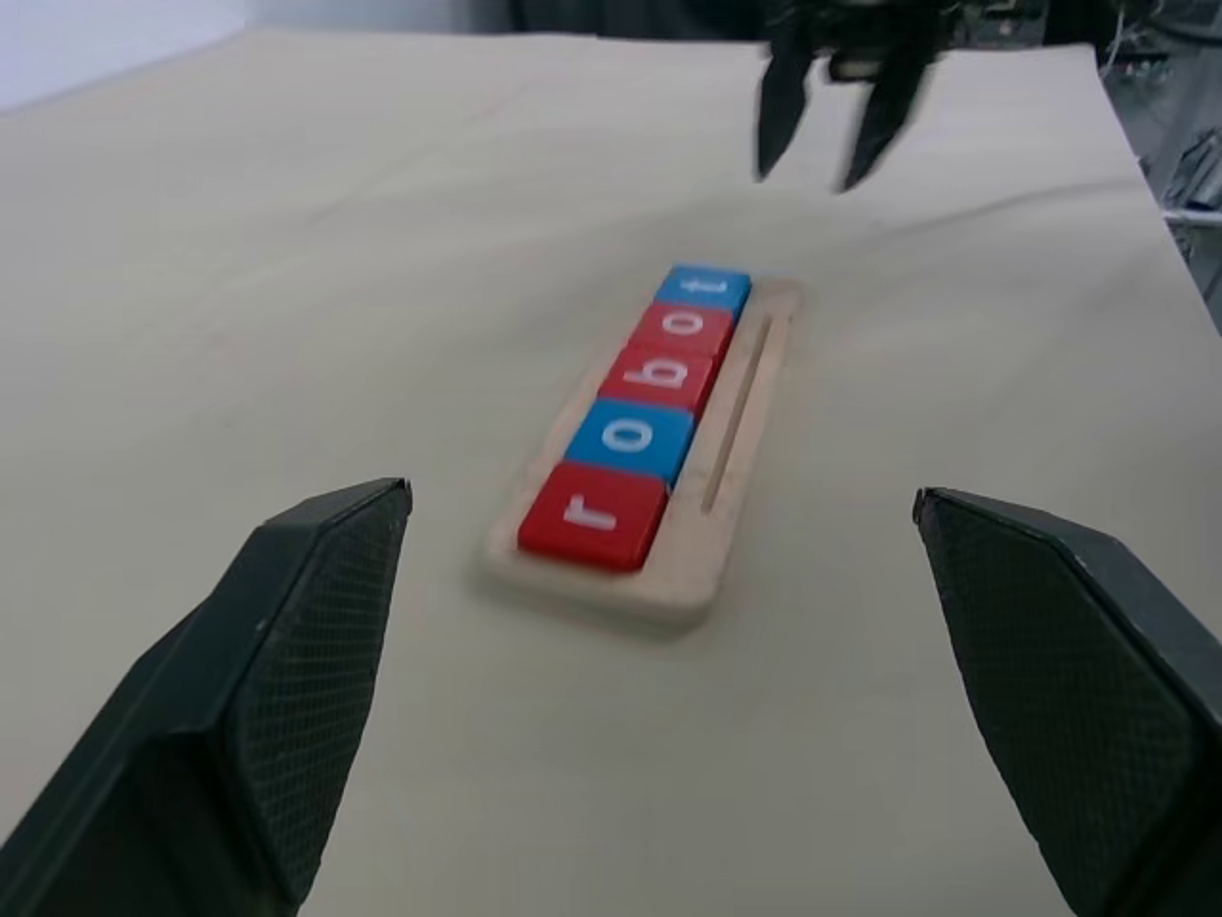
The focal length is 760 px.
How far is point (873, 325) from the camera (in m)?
0.27
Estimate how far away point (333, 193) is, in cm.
40.0
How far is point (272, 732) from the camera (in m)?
0.06
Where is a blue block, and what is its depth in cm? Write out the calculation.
Position in the image: (634, 438)
Opposite edges: (580, 425), (686, 450)
Apparent size = √((686 - 580)² + (450 - 425)²) = 109 px
Real size ≈ 3.0 cm
Distance = focal length × real size / apparent size = 760 × 3.0 / 109 = 20.9 cm
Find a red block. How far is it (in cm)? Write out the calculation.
Position in the image: (596, 516)
Opposite edges: (535, 503), (655, 528)
Apparent size = √((655 - 535)² + (528 - 503)²) = 123 px
Real size ≈ 3.0 cm
Distance = focal length × real size / apparent size = 760 × 3.0 / 123 = 18.5 cm
